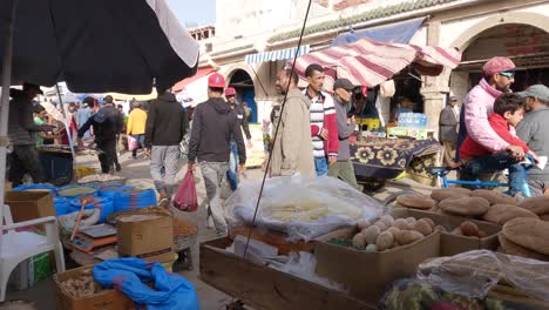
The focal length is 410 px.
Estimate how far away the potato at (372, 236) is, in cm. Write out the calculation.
Opposite edges: (364, 238), (381, 230)
Actual span ~ 8.1 cm
Apparent span = sqrt((381 - 364)**2 + (238 - 230)**2) = 19 px
Depth = focal length * actual span / apparent span = 410 * 8.1 / 19 = 174.8 cm
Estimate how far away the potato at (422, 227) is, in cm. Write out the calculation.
Opposite edges: (415, 221), (433, 230)
Actual span ~ 8.6 cm
Apparent span = sqrt((433 - 415)**2 + (230 - 221)**2) = 20 px
Depth = focal length * actual span / apparent span = 410 * 8.6 / 20 = 176.3 cm
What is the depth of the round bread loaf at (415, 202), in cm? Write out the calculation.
Opposite edges: (396, 198), (436, 203)
Actual span ~ 21.7 cm
Apparent span = sqrt((436 - 396)**2 + (203 - 198)**2) = 40 px
Depth = focal length * actual span / apparent span = 410 * 21.7 / 40 = 222.4 cm
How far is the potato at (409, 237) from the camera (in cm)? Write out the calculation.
Opposite edges: (395, 240), (422, 234)
Actual span ~ 11.1 cm
Apparent span = sqrt((422 - 395)**2 + (240 - 234)**2) = 28 px
Depth = focal length * actual span / apparent span = 410 * 11.1 / 28 = 162.5 cm
